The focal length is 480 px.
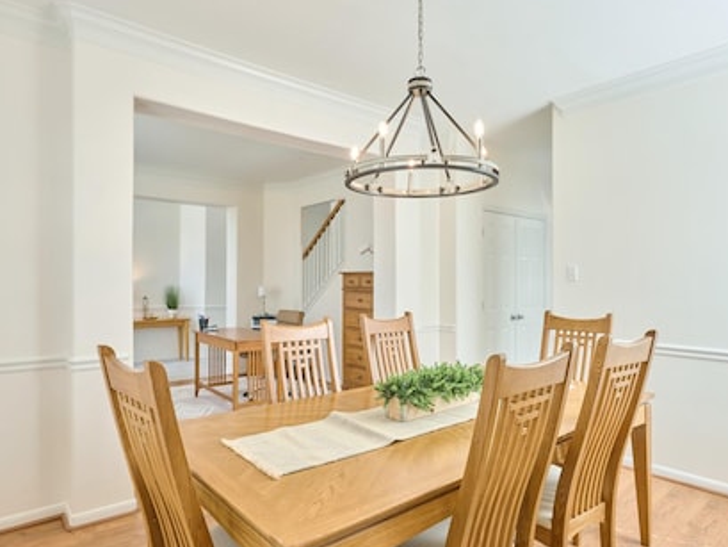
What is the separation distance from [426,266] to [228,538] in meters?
3.00

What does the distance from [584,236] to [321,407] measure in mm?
2403

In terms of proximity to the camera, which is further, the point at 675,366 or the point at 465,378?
the point at 675,366

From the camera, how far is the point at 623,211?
3227 millimetres

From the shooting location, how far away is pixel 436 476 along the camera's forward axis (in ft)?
4.22

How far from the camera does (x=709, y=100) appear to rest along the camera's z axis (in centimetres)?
287

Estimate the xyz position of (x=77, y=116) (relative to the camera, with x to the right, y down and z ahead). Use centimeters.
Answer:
(-142, -77, 236)

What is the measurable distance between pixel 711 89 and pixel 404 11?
1.91 meters

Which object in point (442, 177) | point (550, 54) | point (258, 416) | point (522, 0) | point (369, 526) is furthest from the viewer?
point (442, 177)

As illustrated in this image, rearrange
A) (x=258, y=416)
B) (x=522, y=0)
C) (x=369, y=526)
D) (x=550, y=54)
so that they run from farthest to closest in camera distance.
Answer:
(x=550, y=54), (x=522, y=0), (x=258, y=416), (x=369, y=526)

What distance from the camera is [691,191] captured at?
2933 millimetres

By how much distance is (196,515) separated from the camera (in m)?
1.06

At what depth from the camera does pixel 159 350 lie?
6.80 metres

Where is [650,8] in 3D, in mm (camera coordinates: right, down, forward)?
(1371, -1267, 2358)

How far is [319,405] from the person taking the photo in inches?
77.8

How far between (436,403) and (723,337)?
6.68 ft

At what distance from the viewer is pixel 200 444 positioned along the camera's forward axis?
1511 millimetres

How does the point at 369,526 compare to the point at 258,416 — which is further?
the point at 258,416

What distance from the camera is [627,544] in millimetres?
2207

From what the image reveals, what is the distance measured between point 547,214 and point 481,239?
140 cm

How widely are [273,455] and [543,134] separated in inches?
149

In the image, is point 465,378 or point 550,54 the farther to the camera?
point 550,54

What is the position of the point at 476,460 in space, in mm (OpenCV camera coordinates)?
(261, 439, 1112)
